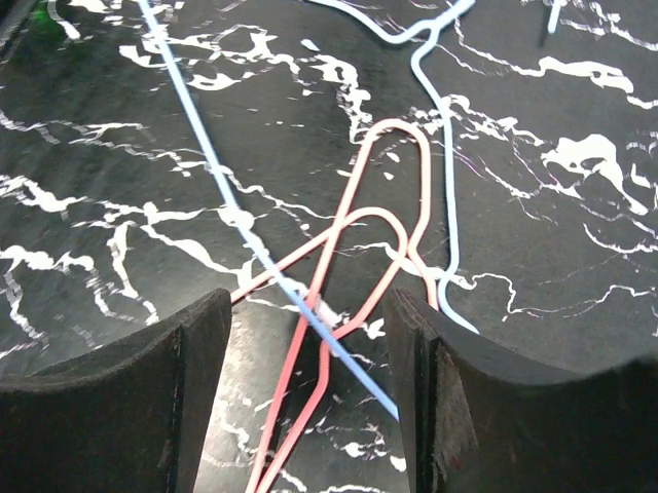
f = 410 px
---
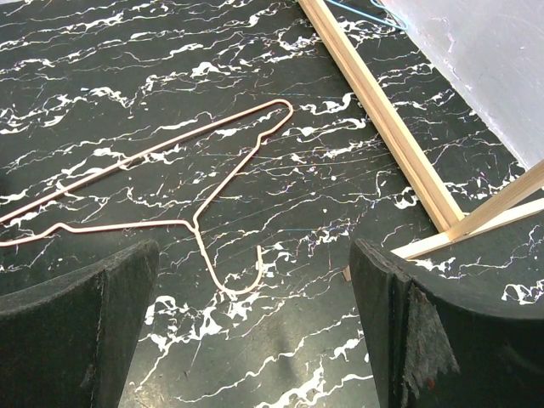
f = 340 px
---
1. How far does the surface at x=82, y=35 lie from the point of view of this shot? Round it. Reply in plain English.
Roughly 52 centimeters.
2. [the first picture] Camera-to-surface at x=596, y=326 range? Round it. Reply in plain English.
I'd estimate 20 centimeters.
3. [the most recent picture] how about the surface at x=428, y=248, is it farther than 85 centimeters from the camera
no
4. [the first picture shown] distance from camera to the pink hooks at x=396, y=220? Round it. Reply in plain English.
It's 21 centimeters away.
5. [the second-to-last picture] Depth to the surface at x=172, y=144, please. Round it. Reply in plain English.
Around 23 centimeters.
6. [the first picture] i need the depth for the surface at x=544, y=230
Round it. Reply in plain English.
21 centimeters.
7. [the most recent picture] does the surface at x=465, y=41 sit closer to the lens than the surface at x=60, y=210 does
no
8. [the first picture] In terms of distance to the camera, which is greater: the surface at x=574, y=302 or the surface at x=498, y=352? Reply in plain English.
It would be the surface at x=574, y=302.
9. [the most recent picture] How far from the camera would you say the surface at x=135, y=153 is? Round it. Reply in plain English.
The depth is 43 centimeters.
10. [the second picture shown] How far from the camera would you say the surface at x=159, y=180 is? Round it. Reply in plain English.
41 centimeters from the camera.
